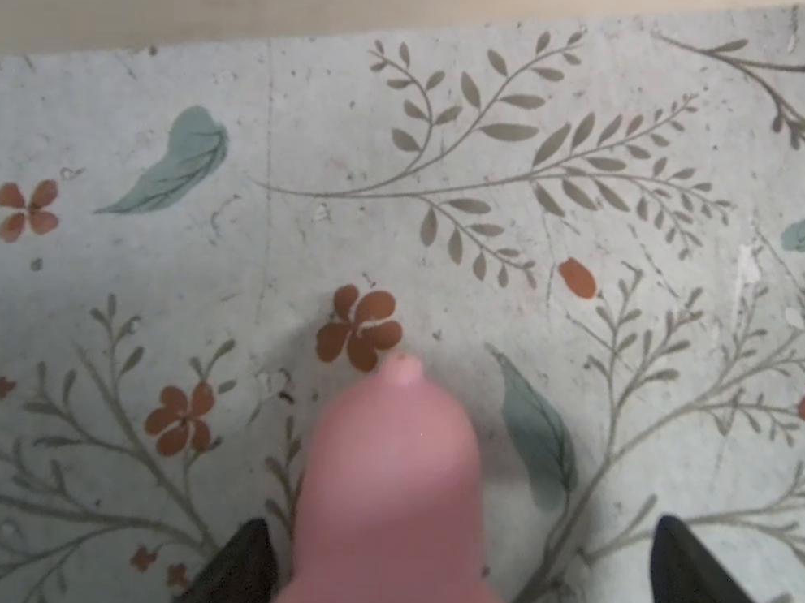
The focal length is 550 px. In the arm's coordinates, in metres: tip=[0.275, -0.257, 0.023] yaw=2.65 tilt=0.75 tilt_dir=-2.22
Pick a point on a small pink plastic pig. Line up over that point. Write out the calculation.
Small pink plastic pig: pixel (387, 597)
Going straight down, the gripper lands at: (456, 553)
Gap right in the image ~ -0.012 m
Gap up in the image ~ -0.002 m
Image right, in the arm's axes = (cos(yaw), sin(yaw)) = (cos(2.65), sin(2.65)) = (-0.882, 0.472)
Image up, in the arm's axes = (-sin(yaw), cos(yaw)) = (-0.472, -0.882)
Move = gap right * image right + gap up * image up = -0.012 * (-0.882, 0.472) + (-0.002) * (-0.472, -0.882) = (0.012, -0.004) m
New position = tip + move = (0.275, -0.257) + (0.012, -0.004) = (0.287, -0.261) m
Length of the move = sqrt(0.012**2 + (-0.004)**2) = 0.013 m
Lined up to begin with (within 0.02 m)? 0.013 < 0.02, so yes
